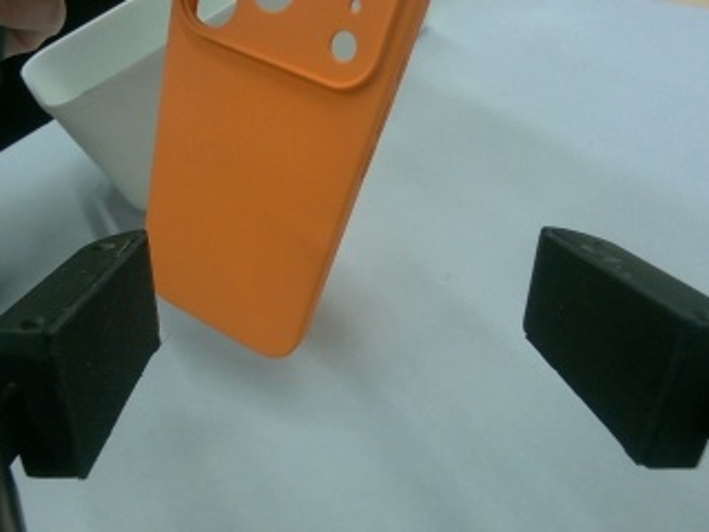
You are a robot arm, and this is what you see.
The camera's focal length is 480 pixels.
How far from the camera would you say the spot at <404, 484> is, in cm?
I'd estimate 18.5 centimetres.
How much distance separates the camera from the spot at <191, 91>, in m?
The depth is 0.151 metres.
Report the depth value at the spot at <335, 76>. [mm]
Estimated at 134 millimetres.
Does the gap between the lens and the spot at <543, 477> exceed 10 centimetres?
Yes
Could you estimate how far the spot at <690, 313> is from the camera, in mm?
The spot at <690, 313> sits about 70 millimetres away.
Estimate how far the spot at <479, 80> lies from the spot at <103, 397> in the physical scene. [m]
The distance is about 0.320 metres.
